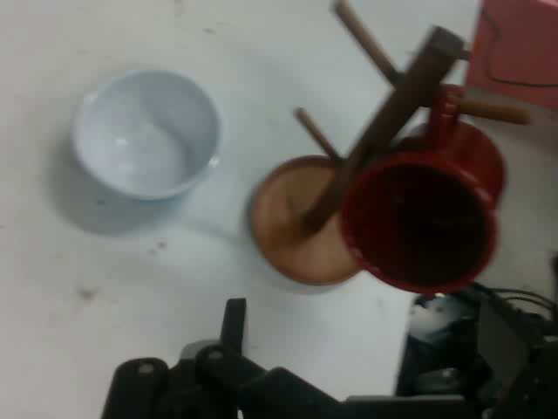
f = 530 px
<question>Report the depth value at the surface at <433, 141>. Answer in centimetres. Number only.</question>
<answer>31.2</answer>
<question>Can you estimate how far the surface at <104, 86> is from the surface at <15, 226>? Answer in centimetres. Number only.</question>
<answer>16.3</answer>
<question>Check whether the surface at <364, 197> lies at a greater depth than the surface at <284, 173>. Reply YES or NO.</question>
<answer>NO</answer>
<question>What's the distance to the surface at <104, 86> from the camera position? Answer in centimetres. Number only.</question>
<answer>53.3</answer>
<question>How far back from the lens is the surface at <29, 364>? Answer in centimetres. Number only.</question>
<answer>48.3</answer>
